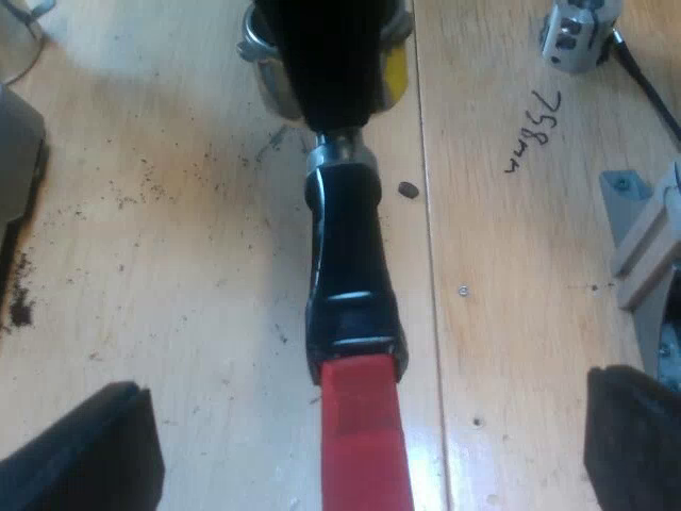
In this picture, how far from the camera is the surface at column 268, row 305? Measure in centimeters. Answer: Depth: 35.1 cm.
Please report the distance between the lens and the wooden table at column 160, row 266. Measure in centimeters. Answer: Looks like 36.6 cm.
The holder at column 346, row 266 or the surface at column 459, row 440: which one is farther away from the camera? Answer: My answer is the surface at column 459, row 440.
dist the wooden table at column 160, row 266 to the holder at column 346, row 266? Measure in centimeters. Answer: That's roughly 19.9 cm.
